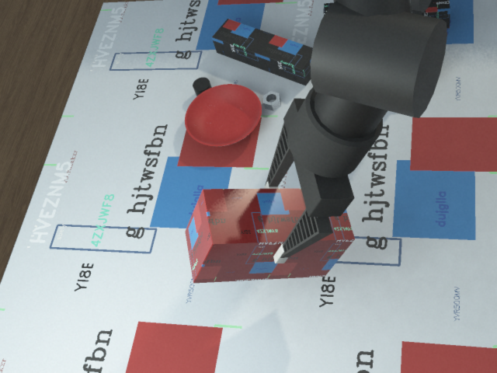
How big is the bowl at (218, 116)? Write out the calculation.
Real size: about 12.1 cm
Edge pixels: (188, 132), (258, 97)
Size in the image = sqrt((258 - 188)^2 + (132 - 97)^2) = 78 px
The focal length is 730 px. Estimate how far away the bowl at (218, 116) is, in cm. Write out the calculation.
Distance = focal length * real size / size in the image = 730 * 12.1 / 78 = 113.2 cm
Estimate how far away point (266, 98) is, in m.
1.133
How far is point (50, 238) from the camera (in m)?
1.081
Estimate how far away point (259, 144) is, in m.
1.099
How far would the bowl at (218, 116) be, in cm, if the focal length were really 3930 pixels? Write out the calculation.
Distance = focal length * real size / size in the image = 3930 * 12.1 / 78 = 609.7 cm
